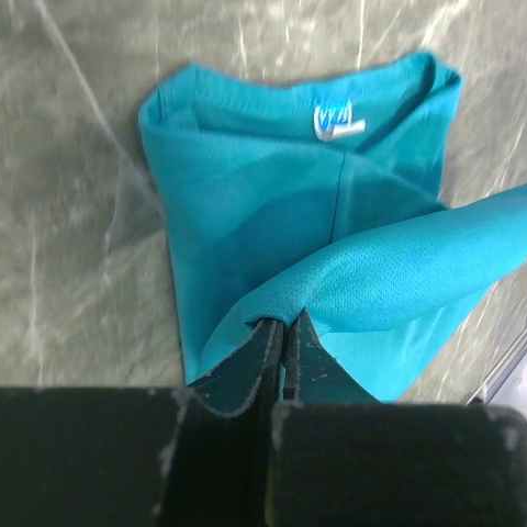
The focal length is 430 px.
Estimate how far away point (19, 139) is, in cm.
13.0
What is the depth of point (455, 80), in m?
0.270
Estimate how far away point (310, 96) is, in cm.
20.1
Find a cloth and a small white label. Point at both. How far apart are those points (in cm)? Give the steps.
Cloth: at (299, 189), depth: about 20.9 cm
Small white label: at (333, 121), depth: about 21.4 cm
Offset in the image plane: about 3.9 cm
Depth offset = 21.4 - 20.9 = 0.5 cm
Straight-line distance = sqrt(offset in the image plane^2 + depth offset^2) = sqrt(3.9^2 + 0.5^2) = 3.9 cm
